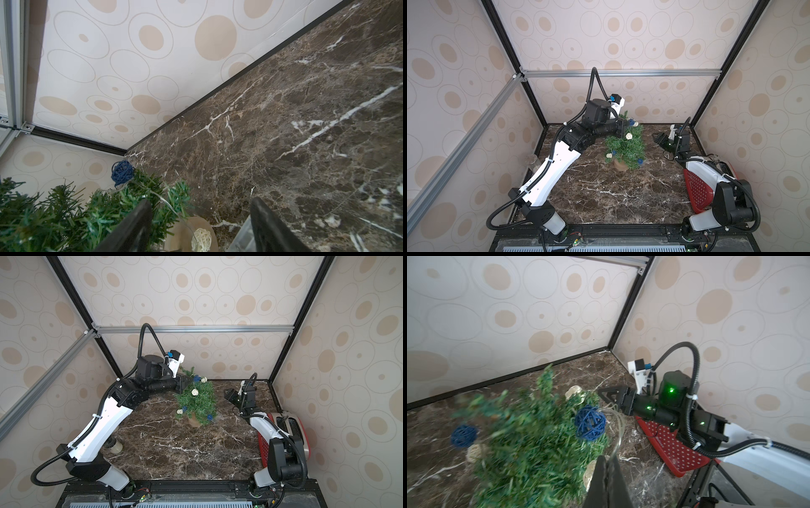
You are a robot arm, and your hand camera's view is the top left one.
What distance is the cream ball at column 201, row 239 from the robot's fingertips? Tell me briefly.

Approximately 5.5 inches.

